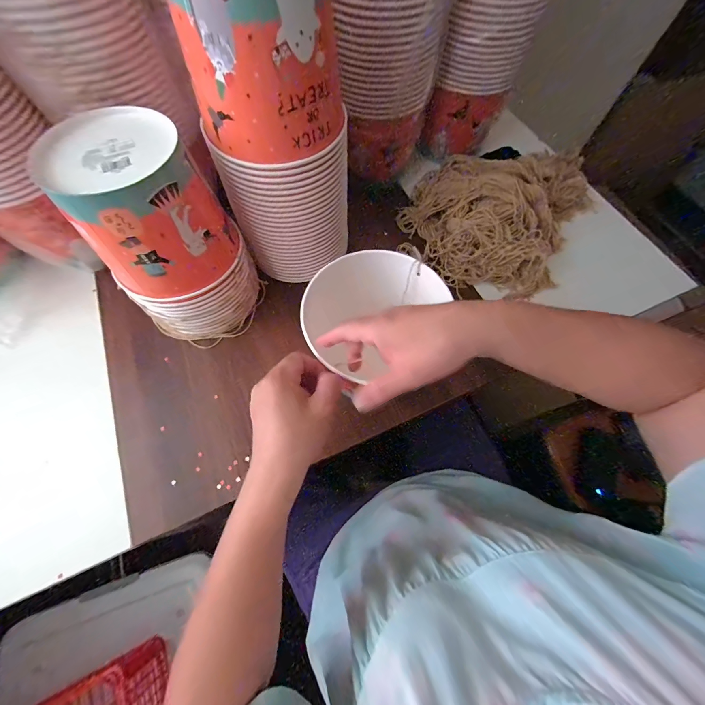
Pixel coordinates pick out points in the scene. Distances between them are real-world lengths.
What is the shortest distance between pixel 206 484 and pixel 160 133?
388 mm

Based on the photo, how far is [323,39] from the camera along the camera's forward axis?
0.262 m

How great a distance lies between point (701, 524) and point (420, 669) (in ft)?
0.690

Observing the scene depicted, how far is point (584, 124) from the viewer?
0.608 m

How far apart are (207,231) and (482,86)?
0.493 metres

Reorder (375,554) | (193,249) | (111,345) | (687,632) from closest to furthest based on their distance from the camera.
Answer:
(687,632), (193,249), (375,554), (111,345)

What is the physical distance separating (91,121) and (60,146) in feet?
0.141

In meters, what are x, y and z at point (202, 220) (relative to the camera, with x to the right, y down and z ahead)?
(-0.165, -0.145, 0.334)

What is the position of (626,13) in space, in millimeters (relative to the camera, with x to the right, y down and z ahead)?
(416, -514, 462)

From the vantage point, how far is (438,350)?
0.228 m

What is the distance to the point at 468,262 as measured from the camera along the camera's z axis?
1.610 ft

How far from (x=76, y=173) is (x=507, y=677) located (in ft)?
1.692

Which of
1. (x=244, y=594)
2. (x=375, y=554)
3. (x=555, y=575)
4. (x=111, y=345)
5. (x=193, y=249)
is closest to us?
(x=555, y=575)

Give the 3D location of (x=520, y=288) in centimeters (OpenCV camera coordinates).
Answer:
(27.8, -10.6, 50.3)

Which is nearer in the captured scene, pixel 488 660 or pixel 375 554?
pixel 488 660

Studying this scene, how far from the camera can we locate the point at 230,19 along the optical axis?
227mm

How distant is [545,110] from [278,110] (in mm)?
717

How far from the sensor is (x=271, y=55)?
0.811 feet

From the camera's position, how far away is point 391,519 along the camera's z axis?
0.431 metres

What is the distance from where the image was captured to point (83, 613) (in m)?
0.717

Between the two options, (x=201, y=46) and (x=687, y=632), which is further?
(x=201, y=46)

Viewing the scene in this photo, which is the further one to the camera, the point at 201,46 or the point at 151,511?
the point at 151,511

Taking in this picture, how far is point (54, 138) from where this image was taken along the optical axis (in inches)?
11.82
